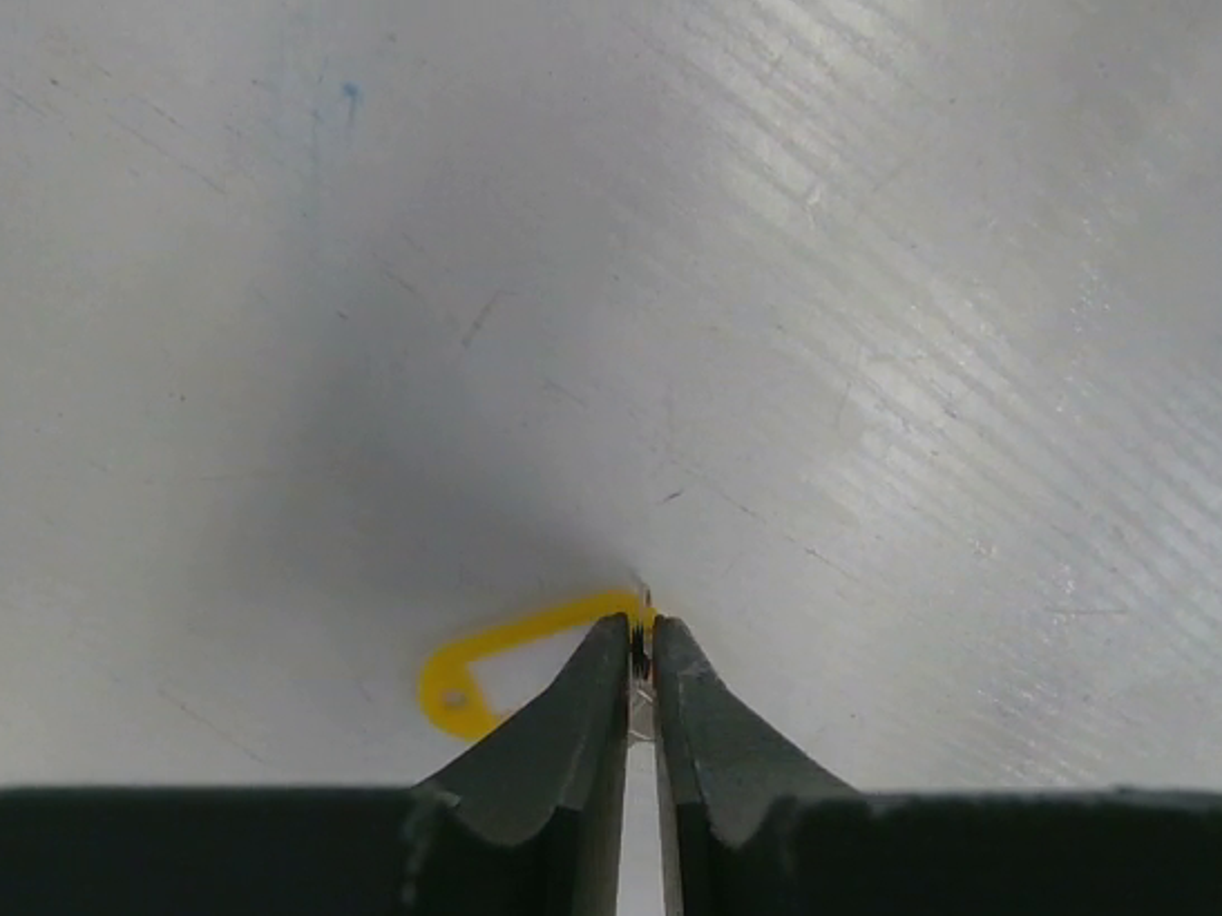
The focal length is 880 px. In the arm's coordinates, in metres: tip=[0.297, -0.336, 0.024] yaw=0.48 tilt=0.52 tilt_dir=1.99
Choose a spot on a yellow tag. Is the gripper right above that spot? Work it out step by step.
Yellow tag: at (452, 698)
Where the gripper would land: (636, 602)
Offset right in the picture ≈ -0.035 m
Offset up in the picture ≈ -0.019 m
Picture right, in the arm's axes = (cos(yaw), sin(yaw)) = (cos(0.48), sin(0.48)) = (0.887, 0.462)
Picture up, in the arm's axes = (-sin(yaw), cos(yaw)) = (-0.462, 0.887)
Move = offset right × picture right + offset up × picture up = -0.035 × (0.887, 0.462) + (-0.019) × (-0.462, 0.887) = (-0.022, -0.033) m
Goal = tip + move = (0.297, -0.336) + (-0.022, -0.033) = (0.275, -0.369) m
Length of the move = √((-0.022)² + (-0.033)²) = 0.040 m
Lined up (within 0.02 m)? 0.040 ≥ 0.02, so no
